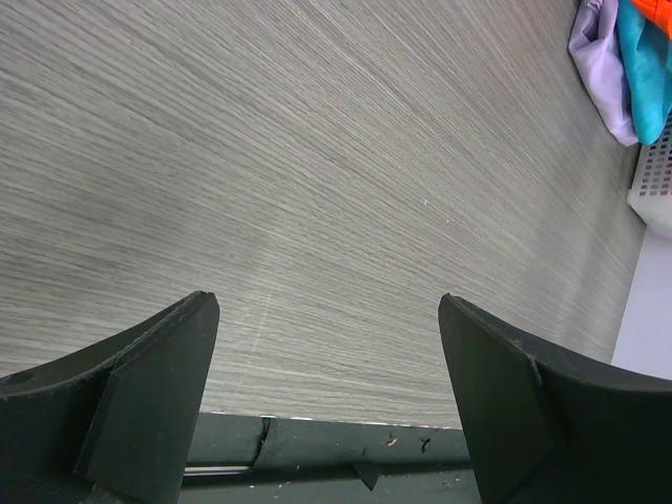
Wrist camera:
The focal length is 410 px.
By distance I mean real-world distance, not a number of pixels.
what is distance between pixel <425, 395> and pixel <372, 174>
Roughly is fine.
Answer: 20 cm.
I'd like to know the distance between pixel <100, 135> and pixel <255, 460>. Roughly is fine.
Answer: 21 cm.
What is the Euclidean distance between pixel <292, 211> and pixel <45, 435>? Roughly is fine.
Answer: 19 cm.
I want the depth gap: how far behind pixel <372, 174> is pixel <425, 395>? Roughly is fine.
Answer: 8 cm.
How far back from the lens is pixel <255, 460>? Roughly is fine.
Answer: 27 cm.
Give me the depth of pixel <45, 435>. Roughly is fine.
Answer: 6 cm.
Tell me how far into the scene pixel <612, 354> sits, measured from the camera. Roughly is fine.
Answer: 73 cm.
